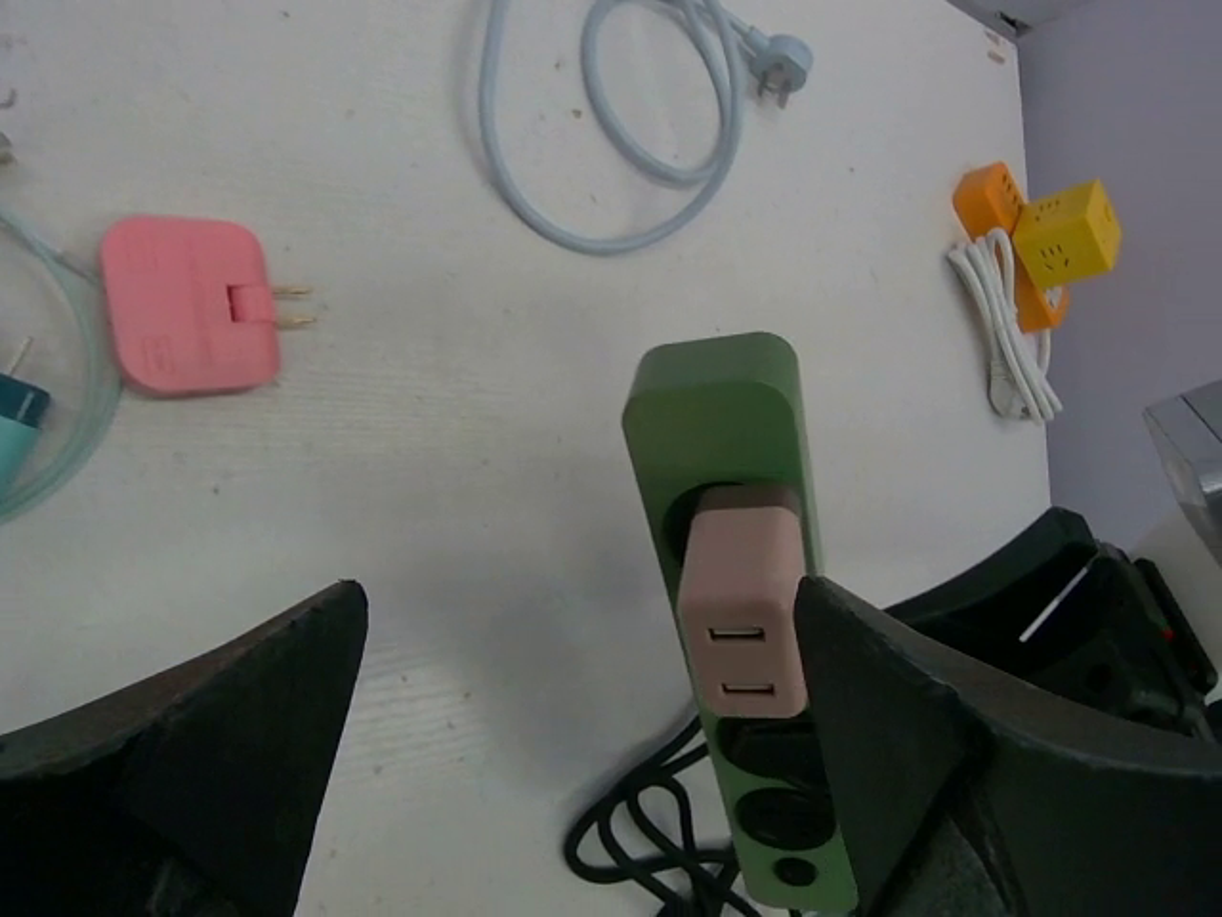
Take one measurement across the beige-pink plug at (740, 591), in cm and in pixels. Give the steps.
Physical size ≈ 5.0 cm
Endpoints: (736, 507), (746, 716)
Apparent size = √((746 − 736)² + (716 − 507)²) = 209 px
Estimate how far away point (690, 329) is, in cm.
44.9
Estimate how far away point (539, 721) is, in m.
0.374
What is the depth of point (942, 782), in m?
0.083
